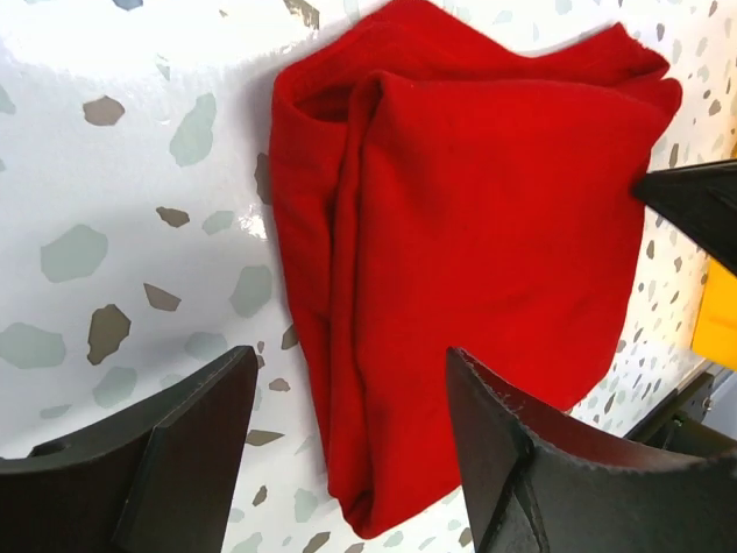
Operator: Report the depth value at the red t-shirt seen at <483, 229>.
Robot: 0.199 m
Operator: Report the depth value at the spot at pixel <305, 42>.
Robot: 0.156 m
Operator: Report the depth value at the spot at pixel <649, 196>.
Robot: 0.243 m
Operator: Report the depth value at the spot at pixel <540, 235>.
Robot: 0.229 m
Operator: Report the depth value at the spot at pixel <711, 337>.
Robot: 0.446 m
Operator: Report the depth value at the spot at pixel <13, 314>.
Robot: 0.131 m
